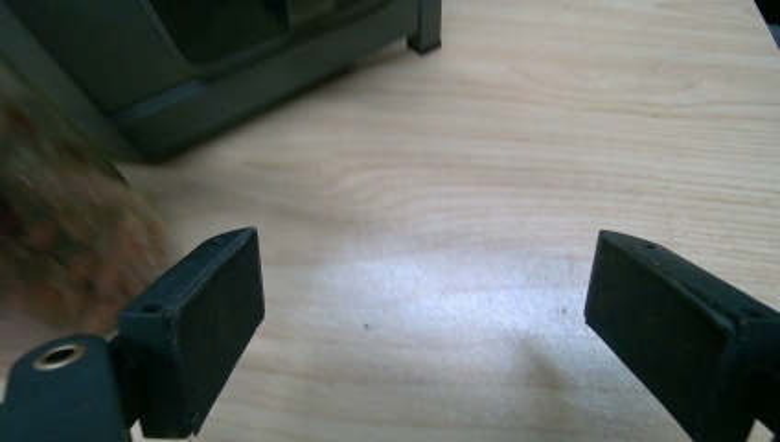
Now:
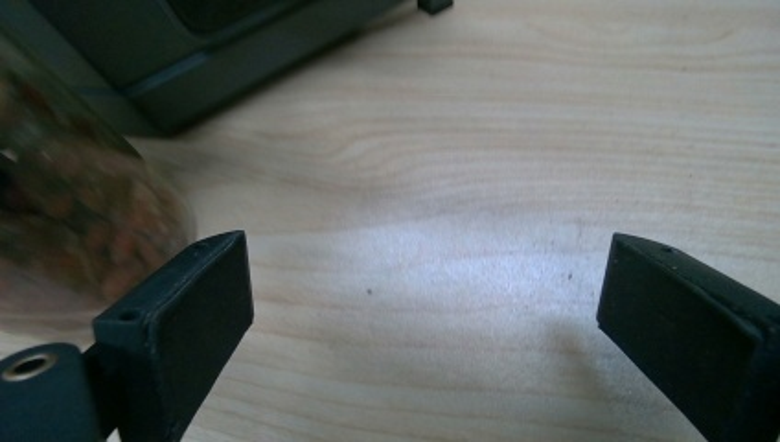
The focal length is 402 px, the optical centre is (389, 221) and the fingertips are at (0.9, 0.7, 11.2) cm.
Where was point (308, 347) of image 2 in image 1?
[303, 385]
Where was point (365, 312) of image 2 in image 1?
[362, 347]
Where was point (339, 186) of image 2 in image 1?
[333, 219]
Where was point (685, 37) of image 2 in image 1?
[654, 87]
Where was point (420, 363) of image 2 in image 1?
[420, 401]
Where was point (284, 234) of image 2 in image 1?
[277, 267]
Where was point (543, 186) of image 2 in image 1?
[534, 222]
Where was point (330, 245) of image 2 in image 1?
[325, 279]
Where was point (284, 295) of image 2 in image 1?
[278, 331]
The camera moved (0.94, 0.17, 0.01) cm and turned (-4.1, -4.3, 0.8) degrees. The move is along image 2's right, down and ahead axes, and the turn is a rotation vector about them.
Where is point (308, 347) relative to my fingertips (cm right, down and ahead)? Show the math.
Same point in image 1: (303, 385)
Lens distortion: small
Without the rotation = (303, 385) rotated by (4.1, 4.3, -0.8) degrees = (338, 351)
Shift in x = 338 − 308 = 30 px
Pixels from centre = 338 − 389 = -51 px
Depth = (focal length × move right − pixels from centre × move ahead) ÷ shift = (402 × 0.94 − (-51) × 0.01) ÷ 30 = (377.88 − (-0.51)) ÷ 30 = 378.39 ÷ 30 = 12.6 cm
Right of the camera = (x − centre x) × depth ÷ focal length = (308 − 389) × 12.6 ÷ 402 = -2.5 cm
Down from the camera = (y − centre y) × depth ÷ focal length = (347 − 221) × 12.6 ÷ 402 = 3.9 cm
Offset = (right, down, depth) − fingertips = (-2.5, 3.9, 12.6) − (0.9, 0.7, 11.2) = (-3.4, 3.2, 1.4) cm
If I closed now, would that point be between the fingertips? no
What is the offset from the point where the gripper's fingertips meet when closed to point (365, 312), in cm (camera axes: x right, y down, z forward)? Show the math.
Same point in image 1: (362, 347)
Lens distortion: small
Without the rotation = (362, 347) rotated by (4.1, 4.3, -0.8) degrees = (394, 316)
Shift in x = 394 − 365 = 29 px
Pixels from centre = 394 − 389 = 5 px
Depth = (focal length × move right − pixels from centre × move ahead) ÷ shift = (402 × 0.94 − 5 × 0.01) ÷ 29 = (377.88 − 0.05) ÷ 29 = 377.83 ÷ 29 = 13.0 cm
Right of the camera = (x − centre x) × depth ÷ focal length = (365 − 389) × 13.0 ÷ 402 = -0.8 cm
Down from the camera = (y − centre y) × depth ÷ focal length = (312 − 221) × 13.0 ÷ 402 = 2.9 cm
Offset = (right, down, depth) − fingertips = (-0.8, 2.9, 13.0) − (0.9, 0.7, 11.2) = (-1.7, 2.2, 1.8) cm
If I closed now, would that point be between the fingertips? no
